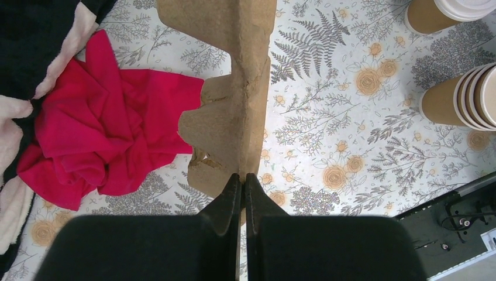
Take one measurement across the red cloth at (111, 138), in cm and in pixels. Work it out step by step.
True size ≈ 25.9 cm
Edge pixels: (76, 209), (146, 69)
Size in pixels = √((146 − 76)² + (209 − 69)²) = 157 px
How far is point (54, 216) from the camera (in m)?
0.425
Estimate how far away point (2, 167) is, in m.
0.327
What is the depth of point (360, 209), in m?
0.437
